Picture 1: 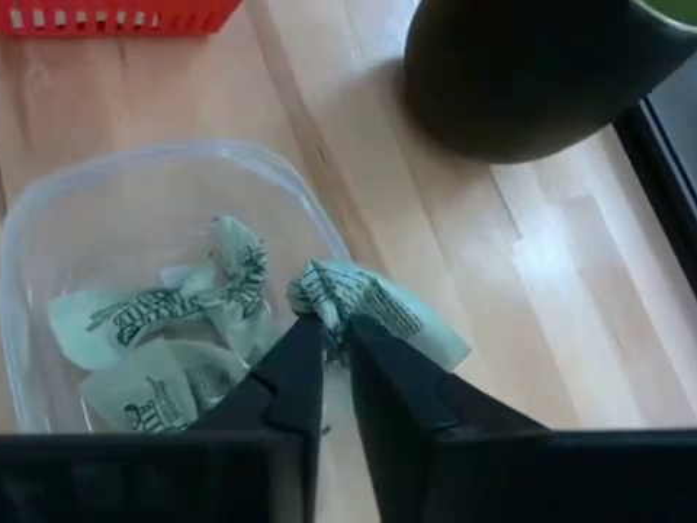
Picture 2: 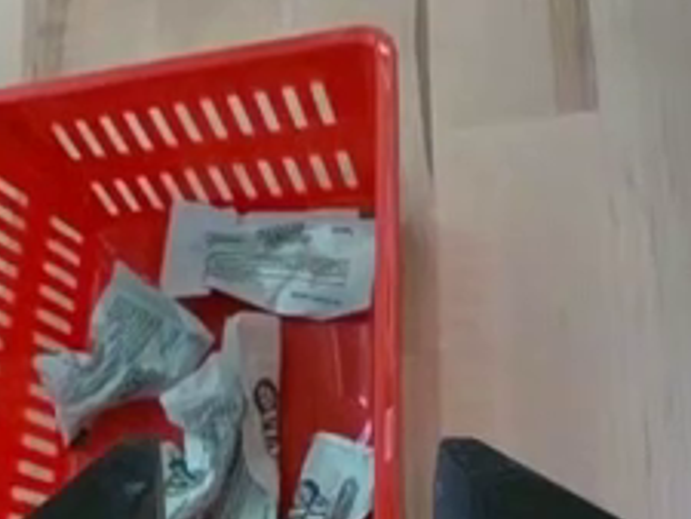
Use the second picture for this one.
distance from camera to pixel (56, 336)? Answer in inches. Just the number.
10.4
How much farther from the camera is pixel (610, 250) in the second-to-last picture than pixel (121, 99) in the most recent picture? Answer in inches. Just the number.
2.0
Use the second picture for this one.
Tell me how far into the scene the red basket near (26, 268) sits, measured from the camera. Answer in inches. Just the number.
10.1
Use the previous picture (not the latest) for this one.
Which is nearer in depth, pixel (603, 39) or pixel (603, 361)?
pixel (603, 39)
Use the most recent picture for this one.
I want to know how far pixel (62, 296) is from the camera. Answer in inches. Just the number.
10.6
